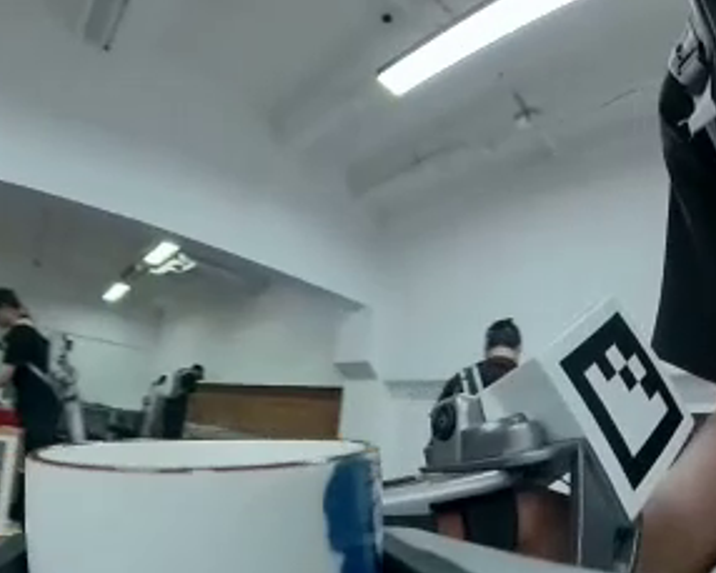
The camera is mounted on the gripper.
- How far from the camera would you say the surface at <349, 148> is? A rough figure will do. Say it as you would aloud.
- three hundred sixty-seven centimetres
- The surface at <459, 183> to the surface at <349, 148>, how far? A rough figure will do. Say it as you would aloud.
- one hundred seven centimetres
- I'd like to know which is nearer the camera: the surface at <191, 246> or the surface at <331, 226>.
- the surface at <191, 246>
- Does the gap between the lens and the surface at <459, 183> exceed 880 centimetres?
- no
